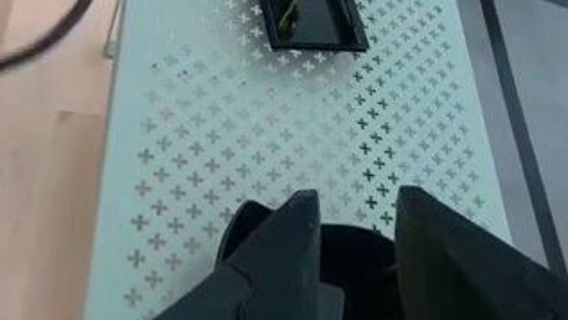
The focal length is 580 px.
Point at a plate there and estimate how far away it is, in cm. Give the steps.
Location: (306, 6)
Opposite edges: (259, 3), (355, 3)
Span in pixels = 355 - 259 = 96 px
True span ≈ 5.9 cm
Distance = focal length × true span / span in pixels = 580 × 5.9 / 96 = 35.6 cm
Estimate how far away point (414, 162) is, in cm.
33.6
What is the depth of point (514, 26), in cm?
219.0
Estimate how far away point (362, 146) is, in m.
0.326
